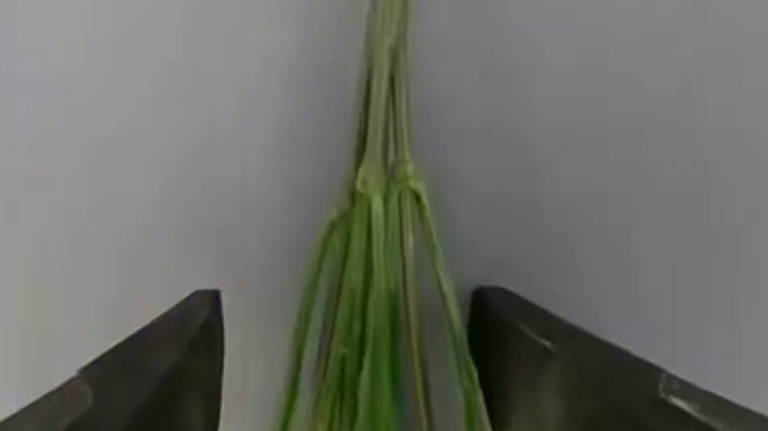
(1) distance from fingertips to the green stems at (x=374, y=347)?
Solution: Approx. 0.006 metres
